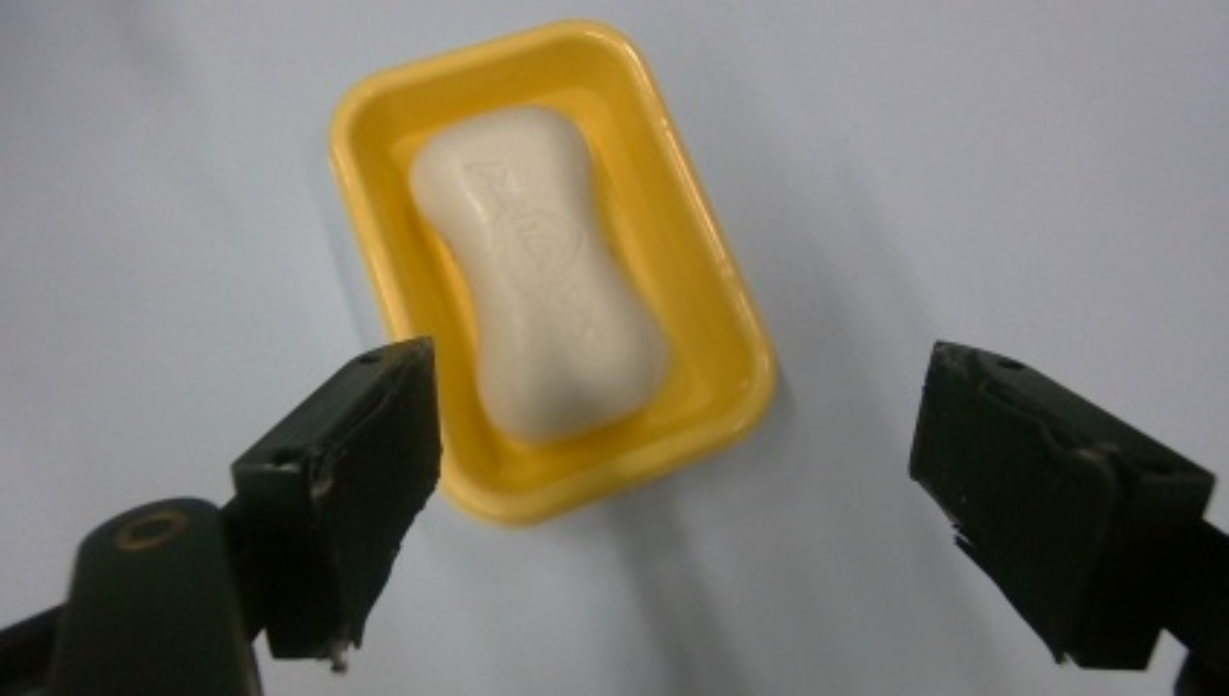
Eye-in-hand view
The length of the yellow rectangular plastic dish is about 12.9 centimetres.
Between the yellow rectangular plastic dish and the soap, the more distant from the lens is the yellow rectangular plastic dish.
A gripper closing on the yellow rectangular plastic dish needs an opening of about 9.0 centimetres.
Straight-line distance, the yellow rectangular plastic dish near (566, 65) to the soap near (575, 349): 9.1 centimetres.
